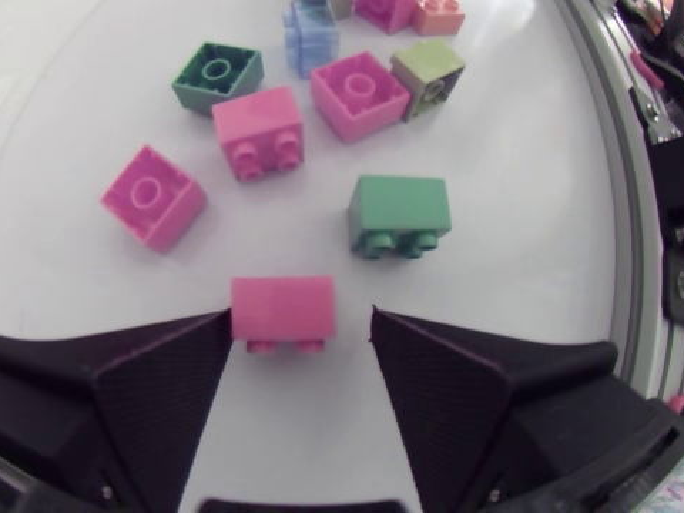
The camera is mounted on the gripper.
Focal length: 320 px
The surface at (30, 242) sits 11.2 cm from the camera.
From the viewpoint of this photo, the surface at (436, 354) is 6.8 cm away.
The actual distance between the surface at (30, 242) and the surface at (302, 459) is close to 17.4 cm.
